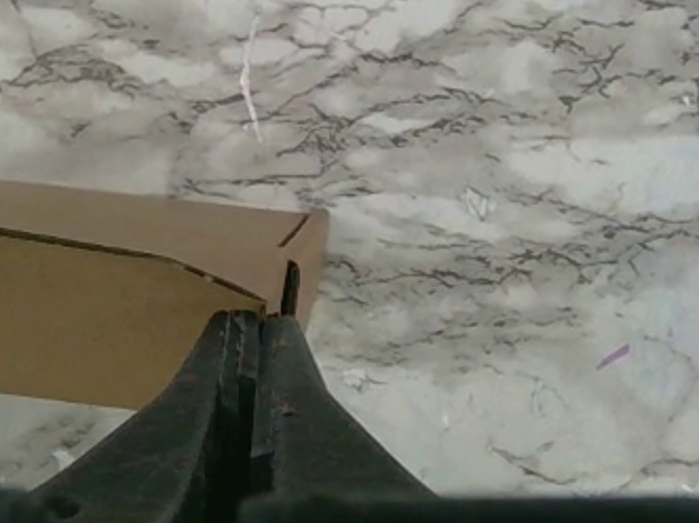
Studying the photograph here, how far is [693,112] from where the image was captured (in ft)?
0.96

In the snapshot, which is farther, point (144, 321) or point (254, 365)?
point (144, 321)

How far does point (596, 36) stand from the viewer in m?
0.29

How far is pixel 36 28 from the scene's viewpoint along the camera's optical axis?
0.953ft

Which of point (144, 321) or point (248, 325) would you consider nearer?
point (248, 325)

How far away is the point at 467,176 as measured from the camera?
11.61 inches

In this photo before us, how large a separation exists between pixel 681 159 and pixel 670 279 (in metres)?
0.04

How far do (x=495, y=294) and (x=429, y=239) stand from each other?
2.7 centimetres

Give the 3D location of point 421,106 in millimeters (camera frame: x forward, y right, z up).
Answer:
(293, 23, 50)

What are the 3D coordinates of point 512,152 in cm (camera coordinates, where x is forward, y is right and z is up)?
(29.4, 5.1, 3.5)

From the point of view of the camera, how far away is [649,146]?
0.964 ft

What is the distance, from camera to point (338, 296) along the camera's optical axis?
0.30 meters

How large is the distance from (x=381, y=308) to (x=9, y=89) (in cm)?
14.1

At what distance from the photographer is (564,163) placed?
29.4 centimetres

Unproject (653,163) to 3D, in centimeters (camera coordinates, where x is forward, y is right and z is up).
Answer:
(29.4, 9.6, 3.1)

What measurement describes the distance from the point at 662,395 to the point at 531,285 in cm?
5.5

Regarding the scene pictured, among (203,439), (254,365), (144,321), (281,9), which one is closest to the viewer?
(203,439)

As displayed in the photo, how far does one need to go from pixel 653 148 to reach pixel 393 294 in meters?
0.09

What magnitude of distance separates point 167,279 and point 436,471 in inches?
6.76

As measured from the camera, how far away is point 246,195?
0.972 ft

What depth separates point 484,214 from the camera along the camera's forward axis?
296 millimetres

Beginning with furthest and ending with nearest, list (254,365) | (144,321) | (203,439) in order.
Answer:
(144,321) > (254,365) > (203,439)

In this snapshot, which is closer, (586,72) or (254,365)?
(254,365)
